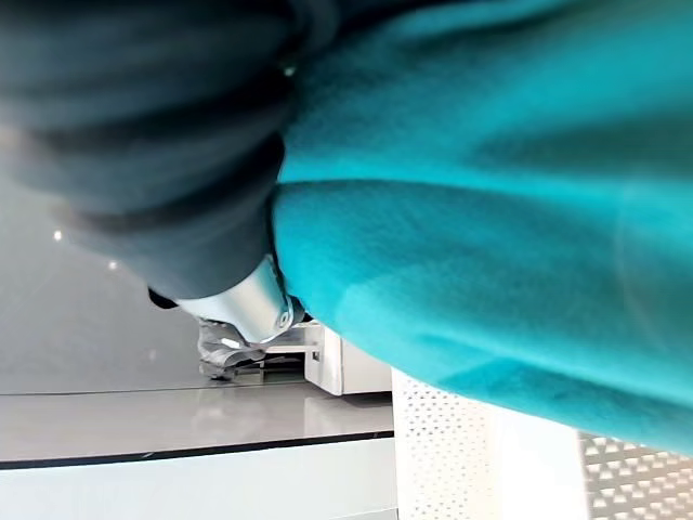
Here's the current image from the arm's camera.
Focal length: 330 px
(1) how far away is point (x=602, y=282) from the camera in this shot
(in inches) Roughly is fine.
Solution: Roughly 3 inches.
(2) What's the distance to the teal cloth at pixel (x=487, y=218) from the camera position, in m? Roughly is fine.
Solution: That's 0.07 meters.
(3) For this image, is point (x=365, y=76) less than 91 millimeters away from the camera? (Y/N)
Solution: Y
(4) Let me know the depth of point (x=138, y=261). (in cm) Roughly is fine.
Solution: 8 centimeters from the camera.
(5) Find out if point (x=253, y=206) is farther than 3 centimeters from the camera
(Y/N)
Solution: Y
